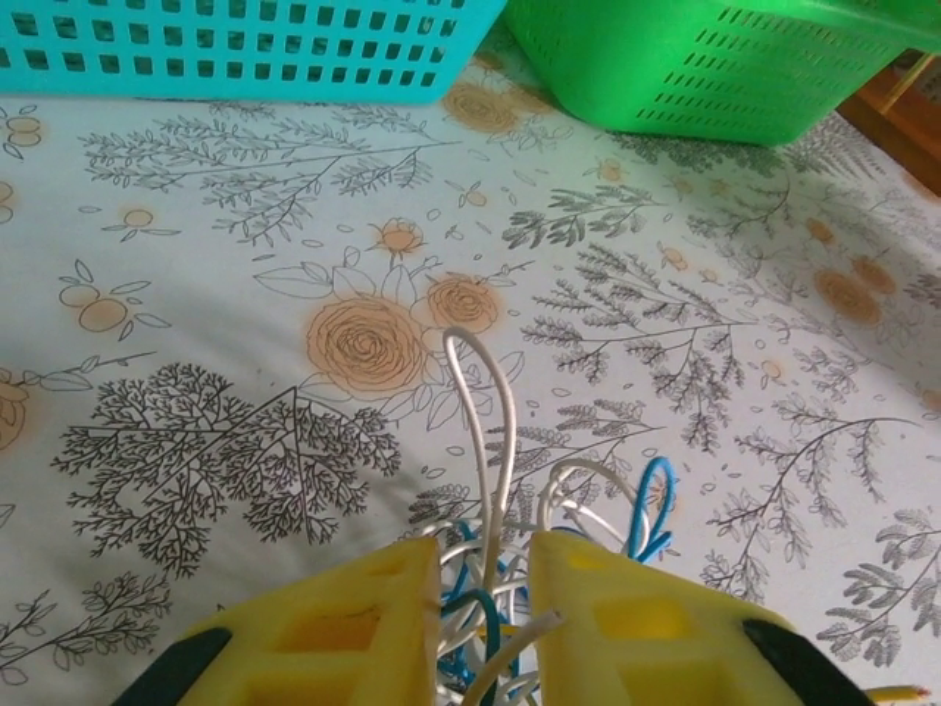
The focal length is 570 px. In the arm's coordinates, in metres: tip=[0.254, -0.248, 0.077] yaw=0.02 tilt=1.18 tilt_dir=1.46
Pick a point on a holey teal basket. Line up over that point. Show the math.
Holey teal basket: at (262, 50)
Spot straight below the gripper: (408, 652)
Gap right in the image: about -0.081 m
Gap up in the image: about 0.198 m
Image right, in the arm's axes = (cos(yaw), sin(yaw)) = (cos(0.02), sin(0.02)) = (1.000, 0.020)
Image up, in the arm's axes = (-sin(yaw), cos(yaw)) = (-0.020, 1.000)
Move = gap right * image right + gap up * image up = -0.081 * (1.000, 0.020) + 0.198 * (-0.020, 1.000) = (-0.085, 0.196) m
Goal = tip + move = (0.254, -0.248) + (-0.085, 0.196) = (0.169, -0.052) m
Length of the move = sqrt((-0.085)^2 + 0.196^2) = 0.214 m
Lined up before the move (within 0.02 m)? 0.214 >= 0.02, so no
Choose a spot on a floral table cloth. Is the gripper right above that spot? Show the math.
Floral table cloth: at (237, 280)
Spot straight below the gripper: (408, 652)
Gap right in the image: about -0.067 m
Gap up in the image: about 0.106 m
Image right, in the arm's axes = (cos(yaw), sin(yaw)) = (cos(0.02), sin(0.02)) = (1.000, 0.020)
Image up, in the arm's axes = (-sin(yaw), cos(yaw)) = (-0.020, 1.000)
Move = gap right * image right + gap up * image up = -0.067 * (1.000, 0.020) + 0.106 * (-0.020, 1.000) = (-0.069, 0.105) m
Goal = tip + move = (0.254, -0.248) + (-0.069, 0.105) = (0.185, -0.143) m
Length of the move = sqrt((-0.069)^2 + 0.105^2) = 0.126 m
Lined up (within 0.02 m)? 0.126 >= 0.02, so no
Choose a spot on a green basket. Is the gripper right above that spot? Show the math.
Green basket: at (746, 69)
Spot straight below the gripper: (408, 652)
Gap right in the image: about 0.143 m
Gap up in the image: about 0.268 m
Image right, in the arm's axes = (cos(yaw), sin(yaw)) = (cos(0.02), sin(0.02)) = (1.000, 0.020)
Image up, in the arm's axes = (-sin(yaw), cos(yaw)) = (-0.020, 1.000)
Move = gap right * image right + gap up * image up = 0.143 * (1.000, 0.020) + 0.268 * (-0.020, 1.000) = (0.138, 0.271) m
Goal = tip + move = (0.254, -0.248) + (0.138, 0.271) = (0.392, 0.023) m
Length of the move = sqrt(0.138^2 + 0.271^2) = 0.304 m
Lined up (within 0.02 m)? 0.304 >= 0.02, so no
